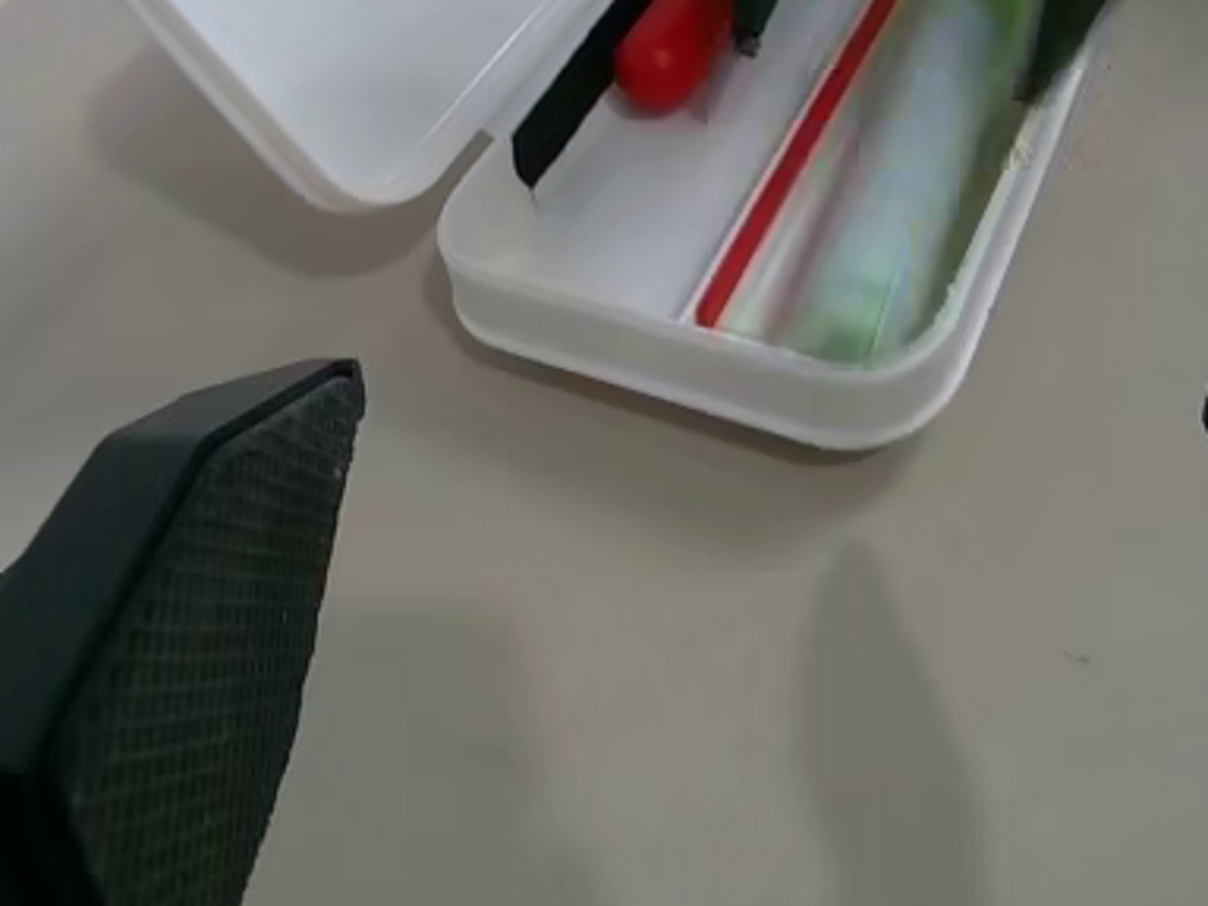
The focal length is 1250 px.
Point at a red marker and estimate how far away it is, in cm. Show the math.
Position in the image: (684, 36)
Endpoints: (649, 6), (719, 60)
Apparent span = sqrt((719 - 649)^2 + (60 - 6)^2) = 88 px
Actual span: about 1.7 cm
Depth = focal length * actual span / apparent span = 1250 * 1.7 / 88 = 24.1 cm
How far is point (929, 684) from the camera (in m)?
0.16
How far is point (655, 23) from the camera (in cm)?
23.5
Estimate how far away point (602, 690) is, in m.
0.17
